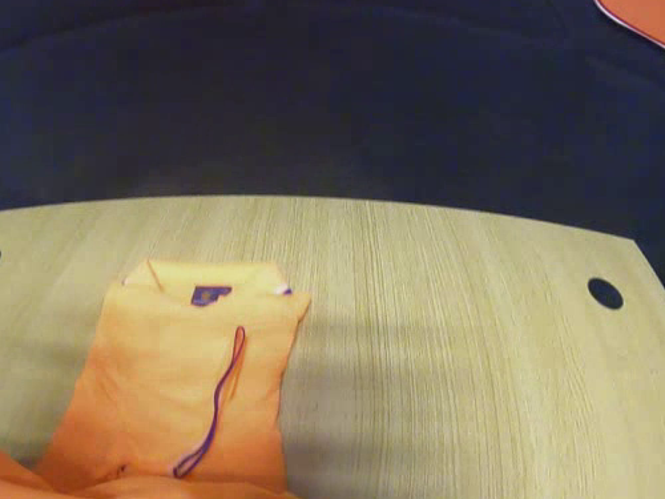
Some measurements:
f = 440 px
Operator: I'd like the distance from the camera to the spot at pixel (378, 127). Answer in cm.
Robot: 48 cm.
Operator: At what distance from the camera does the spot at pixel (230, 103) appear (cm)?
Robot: 46 cm.
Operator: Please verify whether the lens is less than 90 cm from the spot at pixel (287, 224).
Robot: Yes.
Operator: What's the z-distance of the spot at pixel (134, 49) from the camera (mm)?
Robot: 397 mm.
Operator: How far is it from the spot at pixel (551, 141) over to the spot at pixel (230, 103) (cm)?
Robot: 38 cm.
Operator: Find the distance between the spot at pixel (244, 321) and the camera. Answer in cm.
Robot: 40 cm.
